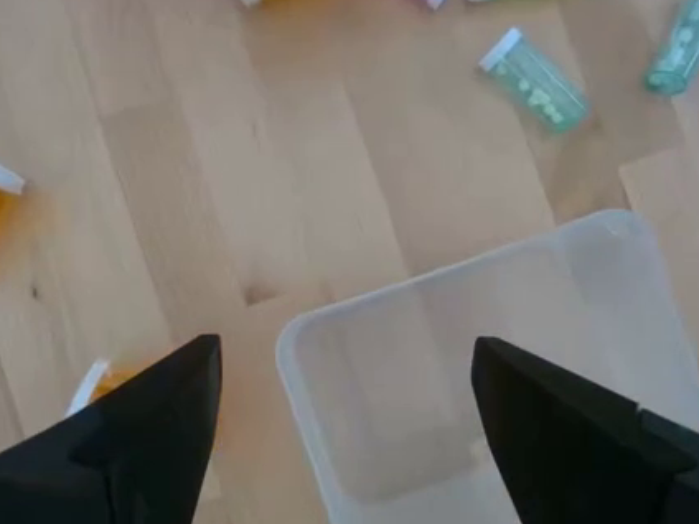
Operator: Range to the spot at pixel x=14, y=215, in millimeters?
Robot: approx. 283 mm
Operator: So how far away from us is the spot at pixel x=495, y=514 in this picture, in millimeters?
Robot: approx. 308 mm
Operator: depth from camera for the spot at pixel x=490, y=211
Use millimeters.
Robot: approx. 320 mm
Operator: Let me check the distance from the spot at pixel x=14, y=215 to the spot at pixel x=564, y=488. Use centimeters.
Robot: approx. 30.7 cm
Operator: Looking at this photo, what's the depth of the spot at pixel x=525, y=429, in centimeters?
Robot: approx. 8.6 cm
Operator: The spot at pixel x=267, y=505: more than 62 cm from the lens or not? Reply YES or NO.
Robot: NO
